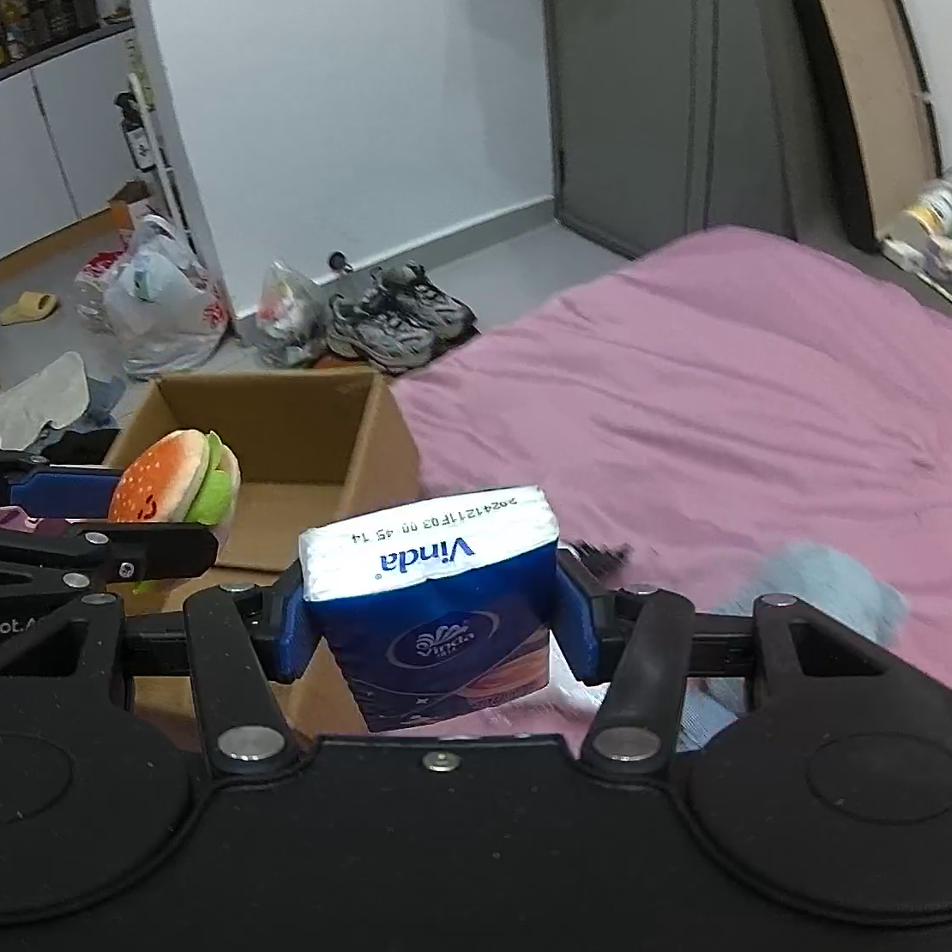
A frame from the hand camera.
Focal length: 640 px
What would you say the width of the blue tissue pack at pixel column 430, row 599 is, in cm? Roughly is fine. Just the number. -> 4
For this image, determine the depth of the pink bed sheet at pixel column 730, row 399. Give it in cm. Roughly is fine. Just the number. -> 42
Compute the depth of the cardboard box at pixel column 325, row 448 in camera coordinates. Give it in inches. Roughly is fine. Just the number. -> 15
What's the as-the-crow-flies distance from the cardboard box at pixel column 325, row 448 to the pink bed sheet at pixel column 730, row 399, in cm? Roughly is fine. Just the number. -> 28
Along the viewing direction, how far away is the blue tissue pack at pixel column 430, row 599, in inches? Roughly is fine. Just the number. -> 4
